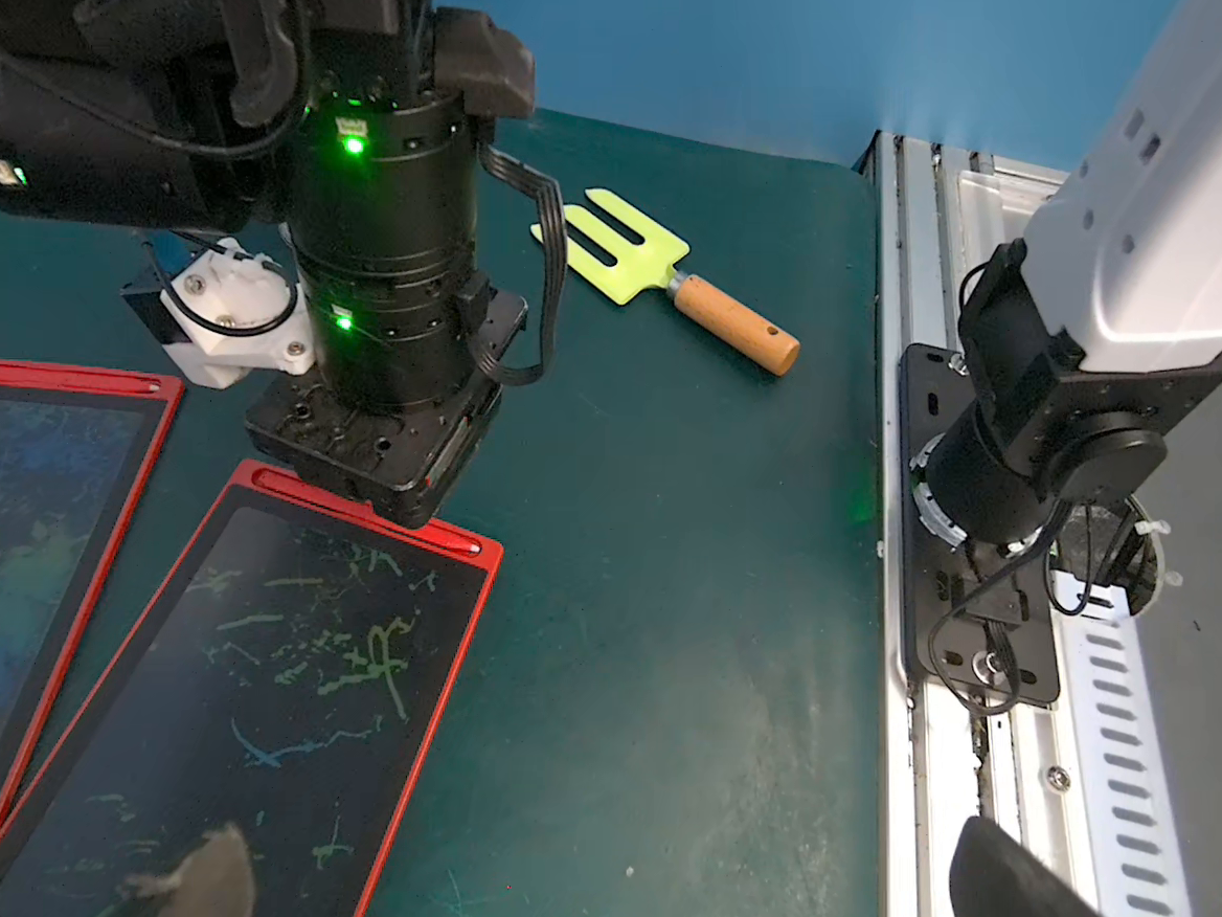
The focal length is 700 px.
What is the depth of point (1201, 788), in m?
0.320
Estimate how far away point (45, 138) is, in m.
0.159
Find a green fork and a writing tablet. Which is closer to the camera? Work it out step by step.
Green fork: at (624, 248), depth ≈ 45.0 cm
Writing tablet: at (262, 709), depth ≈ 29.9 cm
Depths: 29.9 < 45.0
Answer: writing tablet
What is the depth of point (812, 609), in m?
0.346
